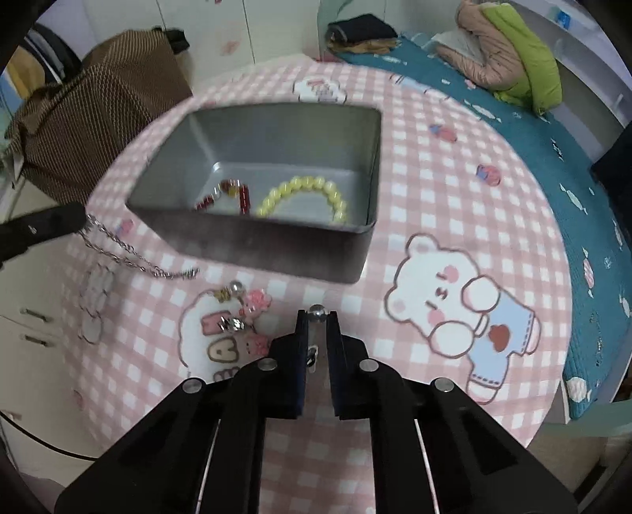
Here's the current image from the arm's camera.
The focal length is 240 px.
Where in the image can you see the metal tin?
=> [276, 241]
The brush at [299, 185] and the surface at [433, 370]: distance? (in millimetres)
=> not in the image
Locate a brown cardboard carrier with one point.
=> brown cardboard carrier not visible
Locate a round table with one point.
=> [454, 222]
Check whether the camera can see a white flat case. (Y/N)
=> N
